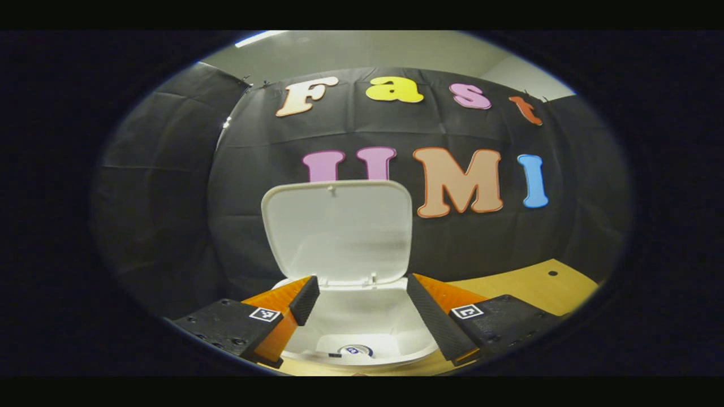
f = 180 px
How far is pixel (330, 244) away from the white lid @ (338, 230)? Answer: 27 mm.
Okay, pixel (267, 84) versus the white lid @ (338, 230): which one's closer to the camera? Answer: The white lid @ (338, 230).
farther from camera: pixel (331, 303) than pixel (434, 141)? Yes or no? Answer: No.
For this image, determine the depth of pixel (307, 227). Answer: 229 mm.
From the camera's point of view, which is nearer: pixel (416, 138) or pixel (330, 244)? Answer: Pixel (330, 244).
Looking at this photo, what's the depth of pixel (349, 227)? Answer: 232 mm.
